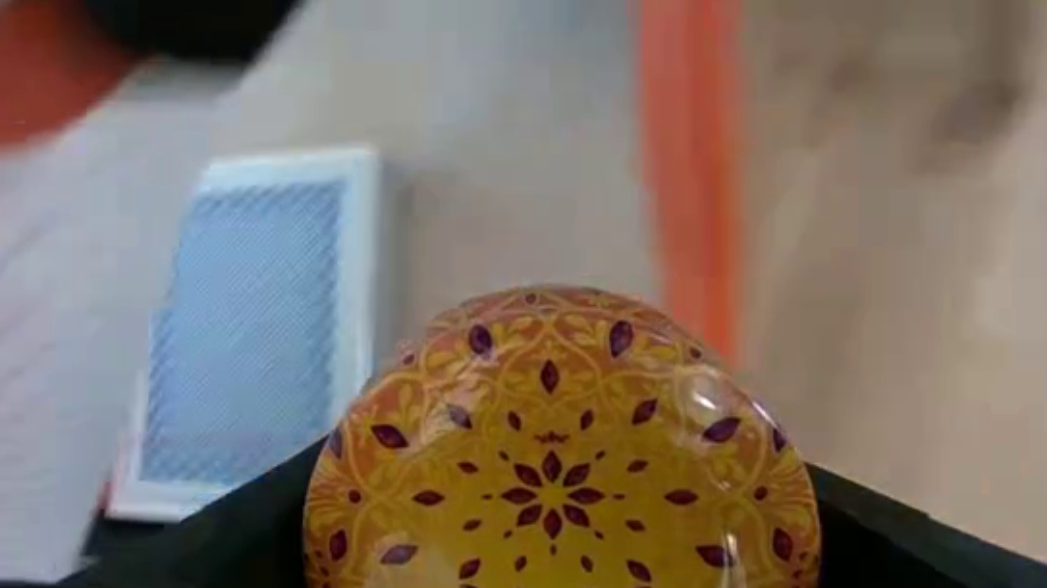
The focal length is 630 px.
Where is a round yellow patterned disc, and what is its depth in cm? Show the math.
Pixel: (563, 492)
Edges: (307, 490), (812, 490)
Span in the image = 812 − 307 = 505 px
Actual span ≈ 5.7 cm
Depth = focal length × actual span ÷ span in the image = 630 × 5.7 ÷ 505 = 7.1 cm
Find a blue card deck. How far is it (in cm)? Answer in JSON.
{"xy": [249, 328], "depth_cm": 16.8}
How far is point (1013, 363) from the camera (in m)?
0.130
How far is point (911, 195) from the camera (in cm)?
13.9
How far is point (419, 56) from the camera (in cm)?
17.0
